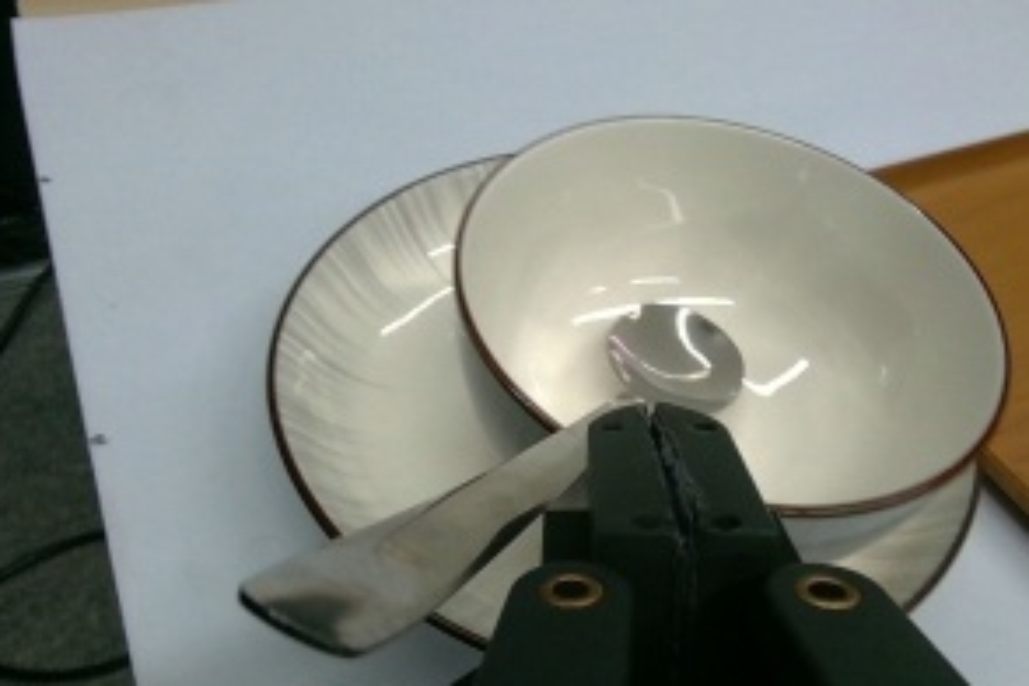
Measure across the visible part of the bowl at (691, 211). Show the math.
Actual size ≈ 11.1 cm
Opposite edges: (469, 205), (999, 406)
Apparent size = √((999 - 469)² + (406 - 205)²) = 567 px
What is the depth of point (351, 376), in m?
0.200
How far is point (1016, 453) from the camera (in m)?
0.225
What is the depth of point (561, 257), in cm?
18.5
